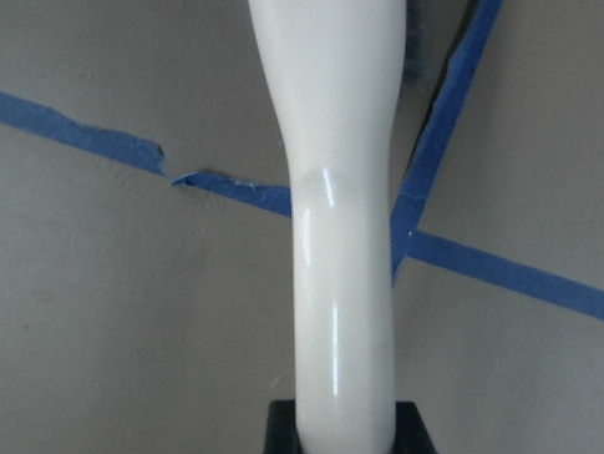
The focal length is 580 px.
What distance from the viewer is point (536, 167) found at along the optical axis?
193 mm

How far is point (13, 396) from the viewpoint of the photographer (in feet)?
0.69

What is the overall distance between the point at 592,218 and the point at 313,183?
119 mm

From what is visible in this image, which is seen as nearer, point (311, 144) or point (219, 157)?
point (311, 144)

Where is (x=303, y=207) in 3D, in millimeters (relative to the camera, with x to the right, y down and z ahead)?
(0, -4, 128)

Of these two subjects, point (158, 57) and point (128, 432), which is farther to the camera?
point (128, 432)

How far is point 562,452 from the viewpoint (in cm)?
21.4

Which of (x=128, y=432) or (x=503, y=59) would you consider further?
(x=128, y=432)

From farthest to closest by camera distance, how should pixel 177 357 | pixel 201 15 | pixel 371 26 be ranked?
pixel 177 357
pixel 201 15
pixel 371 26

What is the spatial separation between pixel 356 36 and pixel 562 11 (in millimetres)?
97

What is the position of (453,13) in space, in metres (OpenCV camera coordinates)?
(0.048, -0.067, 0.183)

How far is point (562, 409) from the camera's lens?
0.21 m

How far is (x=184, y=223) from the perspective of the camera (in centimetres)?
19.7

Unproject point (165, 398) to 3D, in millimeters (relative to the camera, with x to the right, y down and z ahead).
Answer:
(-50, 63, 211)

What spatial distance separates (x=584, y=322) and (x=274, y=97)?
0.463 feet

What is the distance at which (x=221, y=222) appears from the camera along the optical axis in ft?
0.65

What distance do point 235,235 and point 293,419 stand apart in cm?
7.2

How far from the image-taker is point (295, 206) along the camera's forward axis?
0.13 metres

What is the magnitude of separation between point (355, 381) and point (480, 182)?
9.8cm

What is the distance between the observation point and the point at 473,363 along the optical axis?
207mm

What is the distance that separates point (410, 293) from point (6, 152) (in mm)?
145

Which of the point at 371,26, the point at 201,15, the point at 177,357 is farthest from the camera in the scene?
the point at 177,357

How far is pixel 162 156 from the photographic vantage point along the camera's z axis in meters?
0.19
